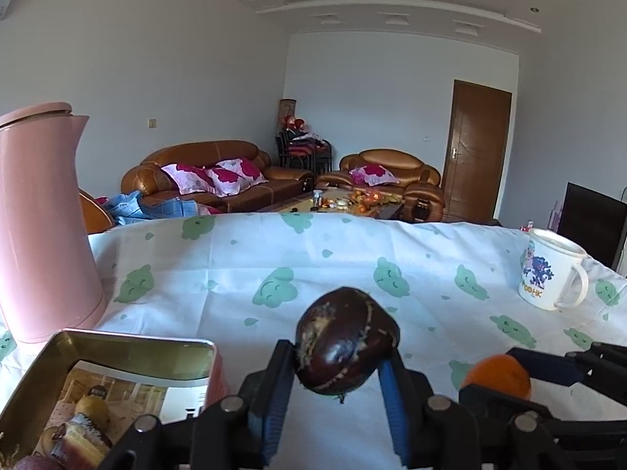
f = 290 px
How wide is the dark purple-brown fruit near (x=345, y=332) where the fingers would close on it in centimetres?
4.1
Quick one: depth of the white mug near (x=551, y=258) in centimetres?
31.7
I want to know how far the dark purple-brown fruit near (x=345, y=332) is from the camera. (in centimetres)
9.9
